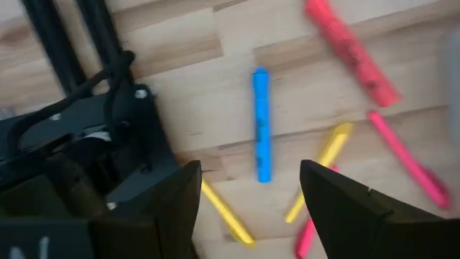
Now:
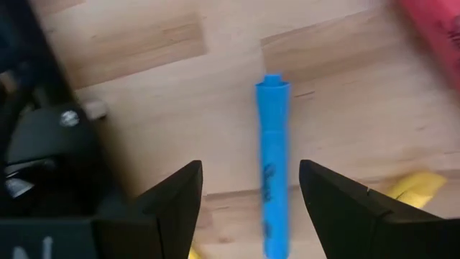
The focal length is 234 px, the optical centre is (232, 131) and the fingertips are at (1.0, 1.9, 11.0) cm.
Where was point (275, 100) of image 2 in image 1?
[262, 82]
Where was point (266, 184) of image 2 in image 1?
[258, 133]
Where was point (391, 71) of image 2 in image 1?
[322, 66]
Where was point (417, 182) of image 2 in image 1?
[341, 128]
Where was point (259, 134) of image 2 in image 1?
[254, 103]
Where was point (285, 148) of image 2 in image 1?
[268, 110]
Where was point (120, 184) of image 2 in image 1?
[166, 141]
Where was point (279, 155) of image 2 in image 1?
[265, 114]
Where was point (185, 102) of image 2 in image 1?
[209, 85]
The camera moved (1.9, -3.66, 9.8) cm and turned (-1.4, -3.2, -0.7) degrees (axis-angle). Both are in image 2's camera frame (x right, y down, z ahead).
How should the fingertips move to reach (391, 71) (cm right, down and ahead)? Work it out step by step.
In image 1: (322, 66)
Lens distortion: small
With the camera's turn undone = (322, 66) rotated by (1.4, 3.2, 0.7) degrees = (339, 59)
Shift in x = 339 - 391 = -52 px
Pixels from centre = 339 - 232 = 107 px
Depth = (focal length · move right - pixels from centre · move ahead) / shift = (234 · 1.9 - 107 · 9.8) / (-52) = (444.6 - 1048.6) / (-52) = -604 / (-52) = 11.6 cm
Right of the camera = (x - centre x) · depth / focal length = (391 - 232) · 11.6 / 234 = 7.9 cm
Down from the camera = (y - centre y) · depth / focal length = (71 - 131) · 11.6 / 234 = -3.0 cm
From the fingertips = (right, down, depth) - fingertips = (7.9, -3.0, 11.6) - (1.0, 1.9, 11.0) = (6.9, -4.9, 0.6) cm
Between the fingers? no
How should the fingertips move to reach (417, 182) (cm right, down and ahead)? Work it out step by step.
In image 1: (341, 128)
Lens distortion: small
With the camera's turn undone = (341, 128) rotated by (1.4, 3.2, 0.7) degrees = (357, 124)
Shift in x = 357 - 417 = -60 px
Pixels from centre = 357 - 232 = 125 px
Depth = (focal length · move right - pixels from centre · move ahead) / shift = (234 · 1.9 - 125 · 9.8) / (-60) = (444.6 - 1225) / (-60) = -780.4 / (-60) = 13.0 cm
Right of the camera ≈ 10.5 cm
Down from the camera ≈ 2.8 cm
From the fingertips = (right, down, depth) - fingertips = (10.5, 2.8, 13.0) - (1.0, 1.9, 11.0) = (9.5, 0.9, 2.0) cm
Between the fingers? no
